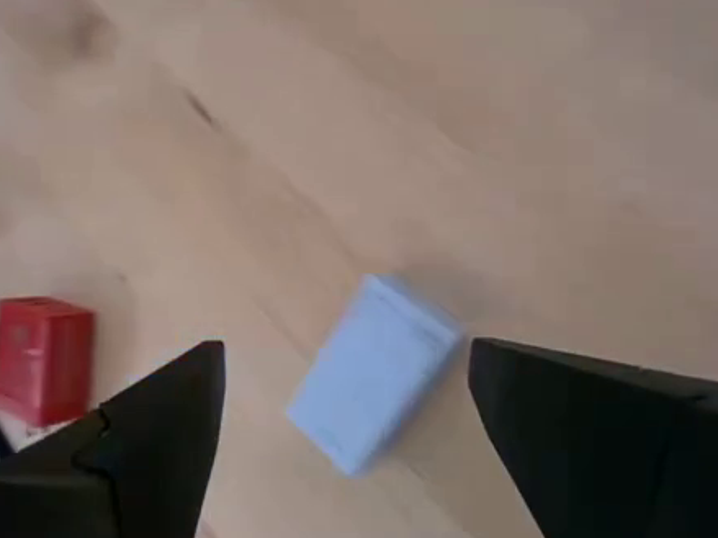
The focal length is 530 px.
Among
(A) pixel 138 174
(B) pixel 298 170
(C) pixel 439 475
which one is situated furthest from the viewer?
(A) pixel 138 174

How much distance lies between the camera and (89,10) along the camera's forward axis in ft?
0.832

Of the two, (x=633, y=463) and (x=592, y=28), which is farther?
(x=592, y=28)

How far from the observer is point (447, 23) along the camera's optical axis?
178 millimetres

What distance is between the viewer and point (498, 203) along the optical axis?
0.173 meters

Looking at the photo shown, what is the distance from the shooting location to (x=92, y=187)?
0.256 m

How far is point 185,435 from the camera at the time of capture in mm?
78

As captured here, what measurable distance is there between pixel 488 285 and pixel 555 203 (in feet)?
0.103

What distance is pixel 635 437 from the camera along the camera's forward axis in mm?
66

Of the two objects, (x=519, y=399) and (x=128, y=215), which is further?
(x=128, y=215)

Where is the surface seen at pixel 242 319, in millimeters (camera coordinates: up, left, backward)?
(-21, 48, -217)

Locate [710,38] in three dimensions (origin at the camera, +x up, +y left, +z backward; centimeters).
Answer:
(6.0, -9.1, -14.9)

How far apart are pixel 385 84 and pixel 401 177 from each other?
1.31 inches

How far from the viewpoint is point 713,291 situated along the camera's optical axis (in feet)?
0.492

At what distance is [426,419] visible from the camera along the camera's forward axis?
185 mm

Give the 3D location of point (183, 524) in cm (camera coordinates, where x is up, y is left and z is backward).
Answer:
(-3.9, 2.7, -7.8)

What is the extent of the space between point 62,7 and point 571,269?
0.896 feet

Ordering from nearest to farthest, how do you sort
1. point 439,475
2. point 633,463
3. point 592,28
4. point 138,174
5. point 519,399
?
point 633,463 < point 519,399 < point 592,28 < point 439,475 < point 138,174

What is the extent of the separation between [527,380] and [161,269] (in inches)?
7.51

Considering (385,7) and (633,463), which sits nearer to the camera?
(633,463)

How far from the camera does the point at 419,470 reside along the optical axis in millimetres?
186

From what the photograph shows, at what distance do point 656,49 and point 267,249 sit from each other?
141 mm

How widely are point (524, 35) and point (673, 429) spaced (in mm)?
138
